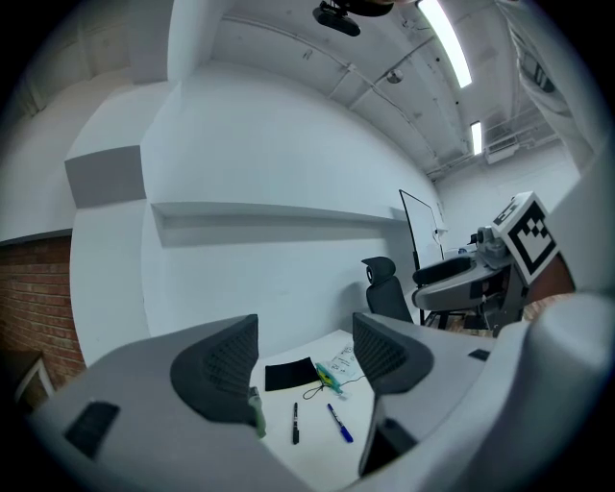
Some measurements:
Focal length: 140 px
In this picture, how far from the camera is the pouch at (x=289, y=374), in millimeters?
roughly 438 mm
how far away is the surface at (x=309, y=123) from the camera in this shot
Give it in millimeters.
roughly 953 mm
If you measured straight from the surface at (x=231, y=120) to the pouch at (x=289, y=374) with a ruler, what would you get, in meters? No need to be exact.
roughly 1.27 m
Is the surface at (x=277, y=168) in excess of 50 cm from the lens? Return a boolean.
true
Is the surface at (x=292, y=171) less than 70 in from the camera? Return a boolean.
true
